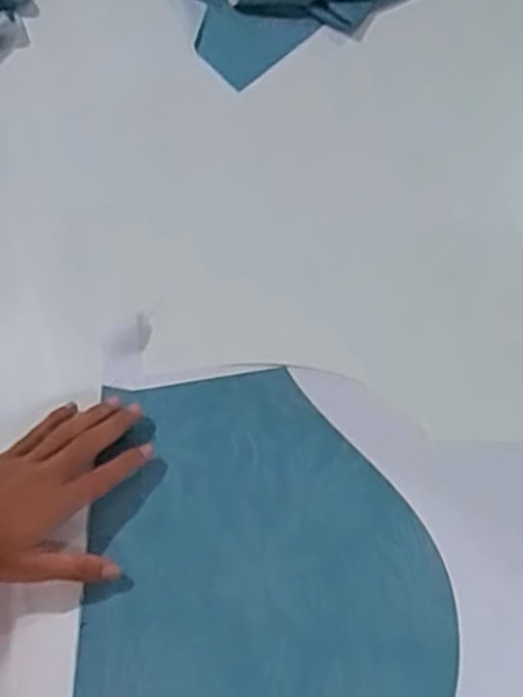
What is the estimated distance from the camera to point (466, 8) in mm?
1503

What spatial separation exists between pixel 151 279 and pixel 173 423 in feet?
1.10

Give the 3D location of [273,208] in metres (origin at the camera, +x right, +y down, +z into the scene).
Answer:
(0.013, -0.145, 0.877)

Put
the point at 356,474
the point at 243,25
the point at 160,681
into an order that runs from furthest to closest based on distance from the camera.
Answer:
the point at 243,25, the point at 356,474, the point at 160,681

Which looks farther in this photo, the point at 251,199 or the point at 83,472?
the point at 251,199

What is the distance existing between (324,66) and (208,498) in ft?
1.44

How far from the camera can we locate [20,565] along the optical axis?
0.57 m

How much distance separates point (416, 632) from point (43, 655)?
0.919 ft

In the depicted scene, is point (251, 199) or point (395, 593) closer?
point (395, 593)

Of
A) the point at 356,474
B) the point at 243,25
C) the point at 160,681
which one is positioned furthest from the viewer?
the point at 243,25

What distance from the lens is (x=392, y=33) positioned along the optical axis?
0.83 metres

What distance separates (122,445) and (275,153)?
1.232 ft

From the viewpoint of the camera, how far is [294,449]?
649mm

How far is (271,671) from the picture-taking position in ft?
1.90

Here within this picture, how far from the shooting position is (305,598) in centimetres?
59.8

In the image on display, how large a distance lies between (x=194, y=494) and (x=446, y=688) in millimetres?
243

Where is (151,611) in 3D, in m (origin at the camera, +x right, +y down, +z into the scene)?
(-0.085, 0.202, 0.598)

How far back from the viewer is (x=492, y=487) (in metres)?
0.66

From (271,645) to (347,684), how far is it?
0.06 m

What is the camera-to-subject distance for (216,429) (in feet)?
2.14

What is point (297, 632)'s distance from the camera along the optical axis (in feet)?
1.93

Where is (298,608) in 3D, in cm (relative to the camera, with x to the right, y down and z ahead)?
(2.8, 19.9, 59.5)

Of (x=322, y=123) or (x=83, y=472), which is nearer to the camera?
(x=83, y=472)
